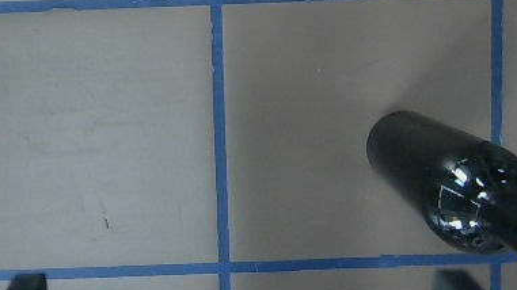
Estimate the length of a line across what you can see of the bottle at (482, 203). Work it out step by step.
True size ≈ 6.8 cm
Edges: (464, 249), (504, 149)
Apparent size = √((504 - 464)² + (249 - 149)²) = 108 px
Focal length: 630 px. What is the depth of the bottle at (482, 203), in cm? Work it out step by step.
Depth = focal length · true size / apparent size = 630 · 6.8 / 108 = 39.7 cm
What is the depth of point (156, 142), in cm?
55.1
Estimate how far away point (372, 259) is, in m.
0.557
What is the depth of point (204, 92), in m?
0.548
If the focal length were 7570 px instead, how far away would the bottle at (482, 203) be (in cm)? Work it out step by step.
Depth = focal length · true size / apparent size = 7570 · 6.8 / 108 = 476.6 cm
